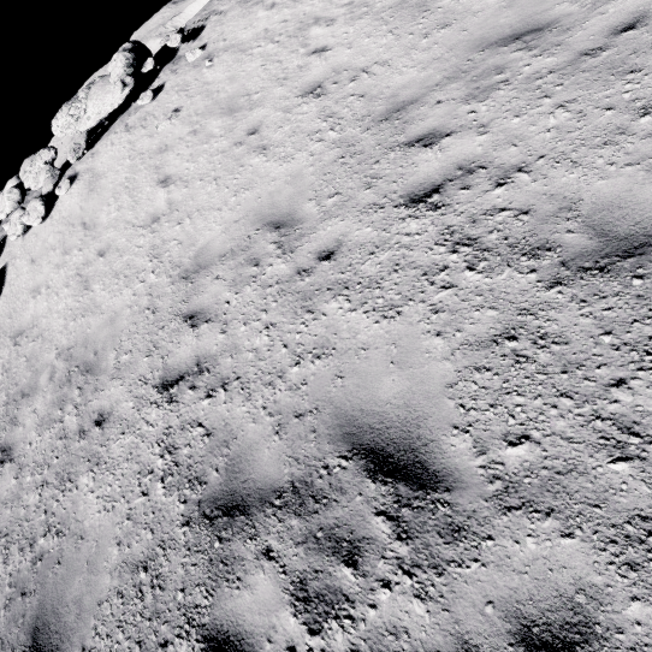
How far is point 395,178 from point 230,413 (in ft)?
11.8

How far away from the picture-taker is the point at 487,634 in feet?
7.21

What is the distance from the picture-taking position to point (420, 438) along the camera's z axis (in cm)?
309

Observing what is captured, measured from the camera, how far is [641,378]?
248cm

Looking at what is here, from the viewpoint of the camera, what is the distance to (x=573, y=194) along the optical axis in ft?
11.6

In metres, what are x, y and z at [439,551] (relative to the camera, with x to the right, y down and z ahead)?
(0.77, 1.52, 2.57)

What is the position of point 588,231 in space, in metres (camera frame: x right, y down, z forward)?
(2.23, -0.80, 3.25)

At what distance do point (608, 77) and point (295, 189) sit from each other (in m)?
4.12

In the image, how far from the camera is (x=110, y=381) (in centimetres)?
611

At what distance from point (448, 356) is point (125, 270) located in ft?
22.3

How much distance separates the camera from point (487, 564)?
7.82 feet

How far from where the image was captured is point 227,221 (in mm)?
6883

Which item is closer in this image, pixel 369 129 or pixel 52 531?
pixel 52 531

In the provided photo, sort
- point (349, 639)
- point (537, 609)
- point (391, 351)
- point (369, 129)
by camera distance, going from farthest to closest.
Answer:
point (369, 129)
point (391, 351)
point (349, 639)
point (537, 609)

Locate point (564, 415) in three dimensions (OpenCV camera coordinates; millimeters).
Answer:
(1633, 612, 2609)

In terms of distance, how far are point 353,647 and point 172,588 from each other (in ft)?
6.29

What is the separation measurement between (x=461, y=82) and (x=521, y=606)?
596 centimetres

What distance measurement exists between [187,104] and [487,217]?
28.4ft

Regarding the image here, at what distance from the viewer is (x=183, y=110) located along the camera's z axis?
945cm

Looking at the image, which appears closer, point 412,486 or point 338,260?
point 412,486

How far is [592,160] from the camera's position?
3609 mm

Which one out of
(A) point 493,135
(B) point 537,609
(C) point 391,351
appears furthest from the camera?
(A) point 493,135

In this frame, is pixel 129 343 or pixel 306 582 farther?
pixel 129 343
